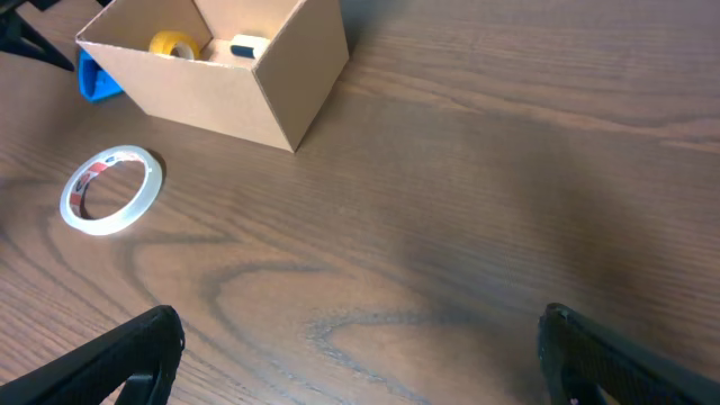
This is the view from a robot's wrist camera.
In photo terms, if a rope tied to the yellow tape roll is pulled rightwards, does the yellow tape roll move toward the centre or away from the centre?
toward the centre

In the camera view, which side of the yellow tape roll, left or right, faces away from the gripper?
left

